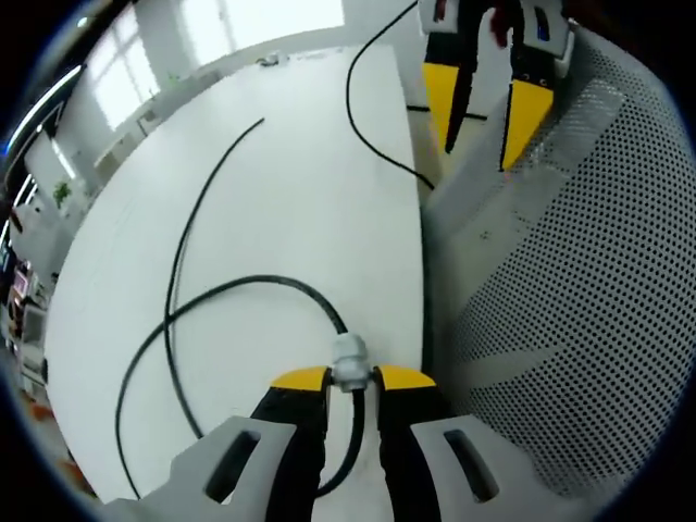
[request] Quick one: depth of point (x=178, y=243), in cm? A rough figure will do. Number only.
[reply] 24
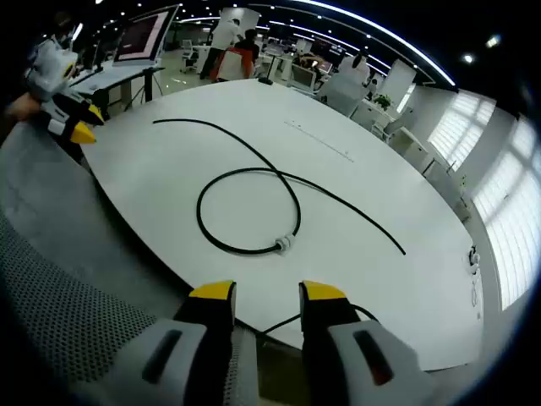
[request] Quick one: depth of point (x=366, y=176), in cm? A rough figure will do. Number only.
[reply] 53
